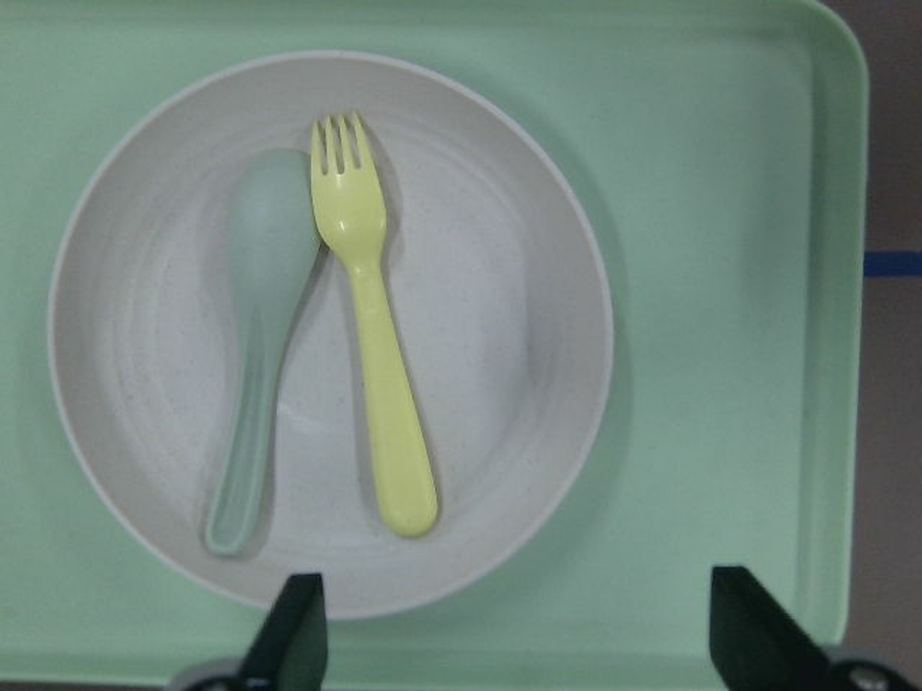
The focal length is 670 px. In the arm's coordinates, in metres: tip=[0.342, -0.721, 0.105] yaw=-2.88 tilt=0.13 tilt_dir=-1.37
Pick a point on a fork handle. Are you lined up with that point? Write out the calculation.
Fork handle: pixel (405, 485)
Spot straight below the gripper: (495, 501)
Offset right in the picture ≈ -0.035 m
Offset up in the picture ≈ 0.008 m
Picture right, in the arm's axes = (cos(yaw), sin(yaw)) = (cos(-2.88), sin(-2.88)) = (-0.966, -0.259)
Picture up, in the arm's axes = (-sin(yaw), cos(yaw)) = (0.259, -0.966)
Move = offset right × picture right + offset up × picture up = -0.035 × (-0.966, -0.259) + 0.008 × (0.259, -0.966) = (0.036, 0.001) m
New position = tip + move = (0.342, -0.721) + (0.036, 0.001) = (0.378, -0.720) m
Length of the move = √(0.036² + 0.001²) = 0.036 m
Lined up (within 0.02 m)? 0.036 ≥ 0.02, so no
